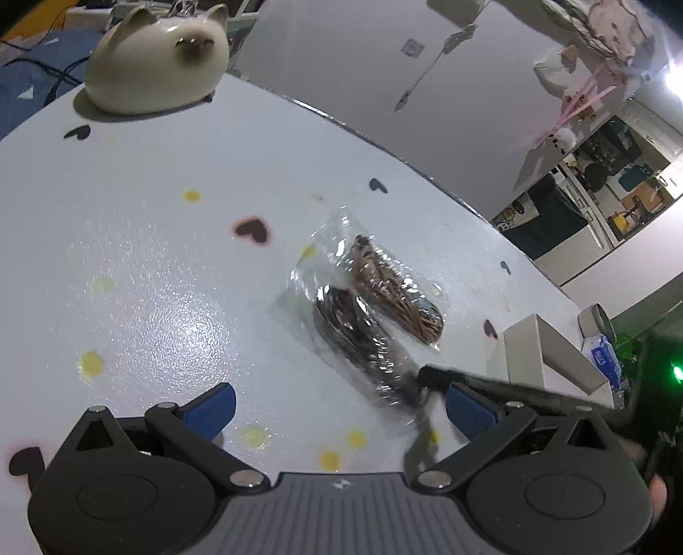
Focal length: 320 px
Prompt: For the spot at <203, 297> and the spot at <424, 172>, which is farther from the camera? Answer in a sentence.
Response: The spot at <424, 172> is further.

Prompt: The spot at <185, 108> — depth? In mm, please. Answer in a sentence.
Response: It's about 279 mm away.

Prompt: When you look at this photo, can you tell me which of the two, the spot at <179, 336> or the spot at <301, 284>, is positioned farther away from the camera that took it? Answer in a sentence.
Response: That would be the spot at <301, 284>.

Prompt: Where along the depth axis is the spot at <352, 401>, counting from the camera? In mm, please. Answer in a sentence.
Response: It's 223 mm away.

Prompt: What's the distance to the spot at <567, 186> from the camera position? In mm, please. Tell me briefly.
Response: Somewhere near 1991 mm.

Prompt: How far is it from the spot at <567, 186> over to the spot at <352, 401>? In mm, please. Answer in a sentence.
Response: They're about 2797 mm apart.

